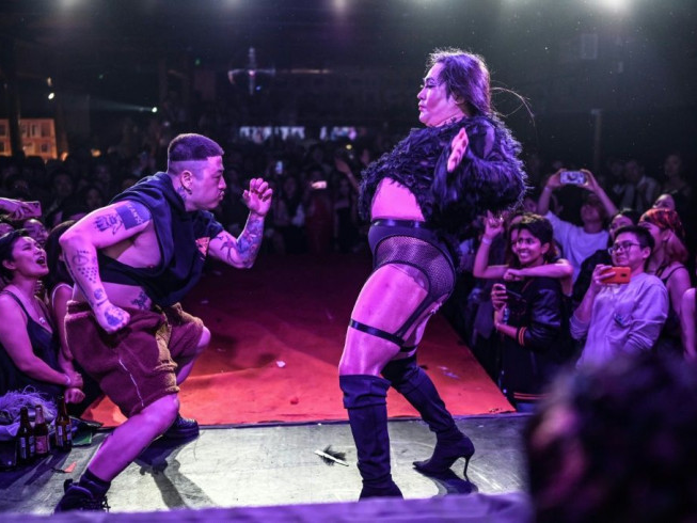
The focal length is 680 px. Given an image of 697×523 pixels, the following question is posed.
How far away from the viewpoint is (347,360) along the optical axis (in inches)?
98.8

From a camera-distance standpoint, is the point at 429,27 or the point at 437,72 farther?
the point at 429,27

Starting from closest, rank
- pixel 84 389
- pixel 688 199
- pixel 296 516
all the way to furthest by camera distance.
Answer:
pixel 296 516 < pixel 84 389 < pixel 688 199

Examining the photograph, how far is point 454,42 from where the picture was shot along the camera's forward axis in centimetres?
1451

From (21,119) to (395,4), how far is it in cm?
948

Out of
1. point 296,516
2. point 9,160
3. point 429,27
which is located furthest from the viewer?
point 429,27

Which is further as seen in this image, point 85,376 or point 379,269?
point 85,376

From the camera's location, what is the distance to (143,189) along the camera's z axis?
2.83 m

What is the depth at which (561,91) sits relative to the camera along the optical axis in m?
12.0

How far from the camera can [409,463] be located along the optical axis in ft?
9.97

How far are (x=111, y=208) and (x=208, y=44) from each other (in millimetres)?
14764

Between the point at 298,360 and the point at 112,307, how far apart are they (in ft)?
9.75

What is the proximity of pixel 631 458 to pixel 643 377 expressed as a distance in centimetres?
9

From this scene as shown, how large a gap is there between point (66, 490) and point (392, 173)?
176 centimetres

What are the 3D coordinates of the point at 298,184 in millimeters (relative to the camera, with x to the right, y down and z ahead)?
(-790, -1221, 10794)

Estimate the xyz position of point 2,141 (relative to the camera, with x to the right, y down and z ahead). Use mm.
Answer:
(-7364, -2558, 14718)

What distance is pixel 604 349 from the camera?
143 inches

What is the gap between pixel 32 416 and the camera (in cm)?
335

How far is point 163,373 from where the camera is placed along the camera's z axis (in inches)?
108

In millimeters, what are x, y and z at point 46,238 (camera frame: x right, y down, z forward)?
(-2086, -159, 4767)

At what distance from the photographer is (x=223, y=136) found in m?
17.1

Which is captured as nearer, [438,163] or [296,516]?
[296,516]

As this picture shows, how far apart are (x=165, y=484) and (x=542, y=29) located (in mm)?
11651
